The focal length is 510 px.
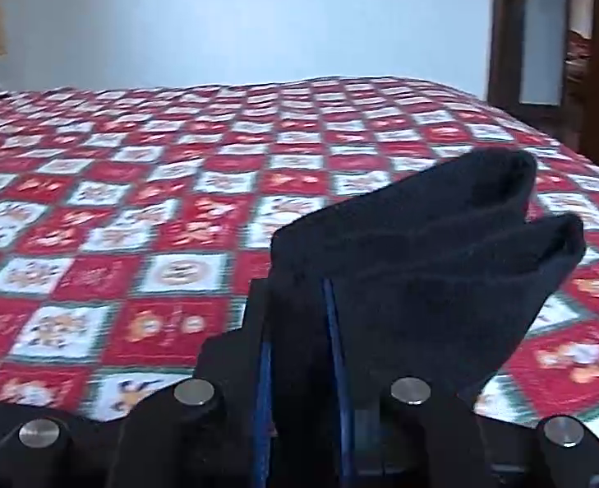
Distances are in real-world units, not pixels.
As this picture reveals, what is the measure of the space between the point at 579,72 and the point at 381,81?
10.753ft

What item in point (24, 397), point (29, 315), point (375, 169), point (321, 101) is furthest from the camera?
point (321, 101)

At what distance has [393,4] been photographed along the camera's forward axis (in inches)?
89.77

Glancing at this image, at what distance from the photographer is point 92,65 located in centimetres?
231.7

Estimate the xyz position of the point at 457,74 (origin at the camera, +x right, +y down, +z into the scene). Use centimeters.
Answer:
(83.3, -86.3, 244.6)

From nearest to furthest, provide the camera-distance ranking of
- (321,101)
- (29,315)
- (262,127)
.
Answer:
1. (29,315)
2. (262,127)
3. (321,101)

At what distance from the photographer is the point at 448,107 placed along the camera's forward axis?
113.3 cm

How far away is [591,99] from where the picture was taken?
266.5 centimetres

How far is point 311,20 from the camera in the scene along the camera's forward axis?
90.54 inches

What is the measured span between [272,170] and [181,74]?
1.864 meters

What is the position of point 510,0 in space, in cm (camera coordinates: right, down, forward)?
(179.4, -196.6, 360.3)

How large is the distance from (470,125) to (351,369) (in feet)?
3.337

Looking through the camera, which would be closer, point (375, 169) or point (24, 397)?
point (24, 397)

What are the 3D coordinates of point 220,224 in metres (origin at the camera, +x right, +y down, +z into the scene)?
(-0.092, -0.022, 0.587)

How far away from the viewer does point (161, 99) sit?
1.302m

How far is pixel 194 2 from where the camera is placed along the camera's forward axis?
222.1cm

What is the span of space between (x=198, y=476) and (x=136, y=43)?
2.568 meters

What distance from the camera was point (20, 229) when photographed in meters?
0.565

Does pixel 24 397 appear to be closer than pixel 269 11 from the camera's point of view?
Yes

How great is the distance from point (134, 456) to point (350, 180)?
66.1 centimetres

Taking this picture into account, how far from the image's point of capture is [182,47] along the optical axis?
231.5 cm

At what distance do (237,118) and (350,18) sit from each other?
4.956 ft
